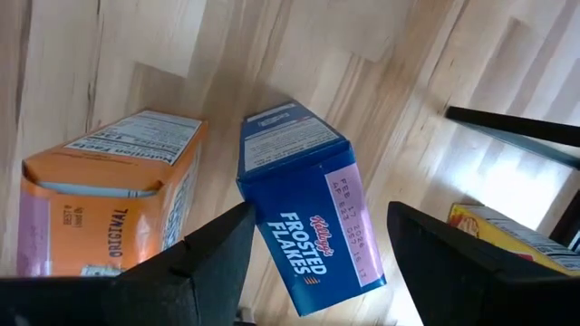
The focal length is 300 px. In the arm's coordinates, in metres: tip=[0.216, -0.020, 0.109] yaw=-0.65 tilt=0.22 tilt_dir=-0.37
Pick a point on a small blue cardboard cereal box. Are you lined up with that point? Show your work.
Small blue cardboard cereal box: pixel (299, 177)
Where the gripper would land: (321, 209)
Gap right in the picture ≈ -0.008 m
Gap up in the picture ≈ 0.013 m
Picture right, in the arm's axes = (cos(yaw), sin(yaw)) = (cos(-0.65), sin(-0.65)) = (0.796, -0.605)
Picture up, in the arm's axes = (-sin(yaw), cos(yaw)) = (0.605, 0.796)
Move = gap right × picture right + gap up × picture up = -0.008 × (0.796, -0.605) + 0.013 × (0.605, 0.796) = (0.001, 0.015) m
Target = tip + move = (0.216, -0.020) + (0.001, 0.015) = (0.217, -0.005) m
Distance to move = √(0.001² + 0.015²) = 0.015 m
Lined up (within 0.02 m)? 0.015 < 0.02, so yes
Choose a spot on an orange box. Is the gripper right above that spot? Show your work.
Orange box: pixel (110, 182)
Where the gripper would land: (321, 209)
Gap right in the picture ≈ -0.070 m
Gap up in the picture ≈ 0.017 m
Picture right, in the arm's axes = (cos(yaw), sin(yaw)) = (cos(-0.65), sin(-0.65)) = (0.796, -0.605)
Picture up, in the arm's axes = (-sin(yaw), cos(yaw)) = (0.605, 0.796)
Move = gap right × picture right + gap up × picture up = -0.070 × (0.796, -0.605) + 0.017 × (0.605, 0.796) = (-0.045, 0.056) m
Target = tip + move = (0.216, -0.020) + (-0.045, 0.056) = (0.171, 0.036) m
Distance to move = √((-0.045)² + 0.056²) = 0.072 m
Lined up (within 0.02 m)? 0.072 ≥ 0.02, so no
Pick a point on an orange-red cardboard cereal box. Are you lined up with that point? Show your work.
Orange-red cardboard cereal box: pixel (476, 220)
Where the gripper would land: (321, 209)
Gap right in the picture ≈ 0.173 m
Gap up in the picture ≈ -0.074 m
Picture right, in the arm's axes = (cos(yaw), sin(yaw)) = (cos(-0.65), sin(-0.65)) = (0.796, -0.605)
Picture up, in the arm's axes = (-sin(yaw), cos(yaw)) = (0.605, 0.796)
Move = gap right × picture right + gap up × picture up = 0.173 × (0.796, -0.605) + (-0.074) × (0.605, 0.796) = (0.093, -0.164) m
Target = tip + move = (0.216, -0.020) + (0.093, -0.164) = (0.309, -0.184) m
Distance to move = √(0.093² + (-0.164)²) = 0.189 m
Lined up (within 0.02 m)? 0.189 ≥ 0.02, so no
